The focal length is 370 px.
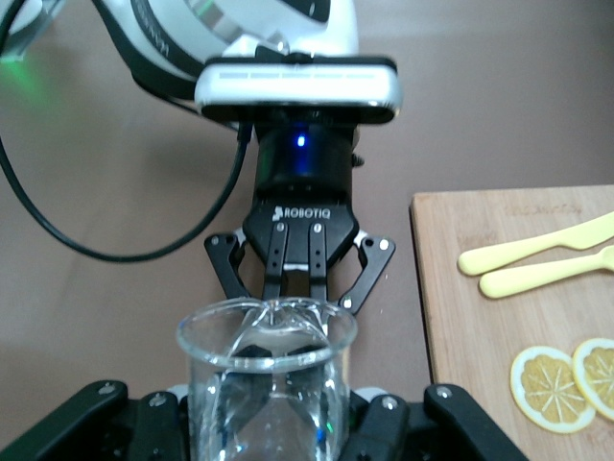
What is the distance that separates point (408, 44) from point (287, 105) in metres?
0.429

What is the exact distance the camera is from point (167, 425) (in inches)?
3.77

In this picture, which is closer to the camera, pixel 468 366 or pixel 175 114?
pixel 468 366

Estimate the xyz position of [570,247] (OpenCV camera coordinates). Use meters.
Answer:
(0.229, 0.013, 0.322)

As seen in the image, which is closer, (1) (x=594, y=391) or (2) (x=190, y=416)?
(2) (x=190, y=416)

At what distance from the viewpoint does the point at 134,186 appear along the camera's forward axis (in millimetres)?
440

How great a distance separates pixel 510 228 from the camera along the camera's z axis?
34.0 cm

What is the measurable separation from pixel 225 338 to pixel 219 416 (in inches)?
1.21

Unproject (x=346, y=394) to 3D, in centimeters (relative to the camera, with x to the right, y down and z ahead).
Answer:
(1.2, 5.0, 11.5)

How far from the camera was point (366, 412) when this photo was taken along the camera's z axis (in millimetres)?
104

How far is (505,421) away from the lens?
10.49 inches

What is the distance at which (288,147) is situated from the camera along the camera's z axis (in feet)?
0.696

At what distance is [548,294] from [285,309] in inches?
10.44

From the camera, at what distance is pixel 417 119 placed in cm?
44.5

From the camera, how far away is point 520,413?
26.8 cm

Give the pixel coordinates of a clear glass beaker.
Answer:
(266, 379)

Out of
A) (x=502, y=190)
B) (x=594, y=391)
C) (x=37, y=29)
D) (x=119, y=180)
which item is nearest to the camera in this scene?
(x=594, y=391)

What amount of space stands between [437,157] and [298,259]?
0.270 meters
